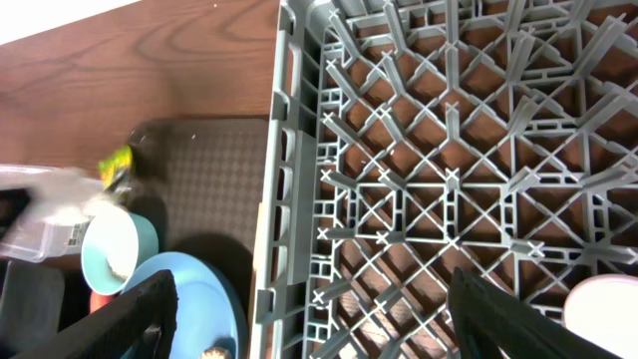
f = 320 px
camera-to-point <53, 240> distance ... 44.2 cm.
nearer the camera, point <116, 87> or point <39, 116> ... Point <116, 87>.
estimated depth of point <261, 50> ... 45.9 cm.
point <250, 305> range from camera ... 39.1 cm.
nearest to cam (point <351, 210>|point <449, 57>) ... Point <449, 57>.
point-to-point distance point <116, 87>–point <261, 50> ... 31.2 cm.
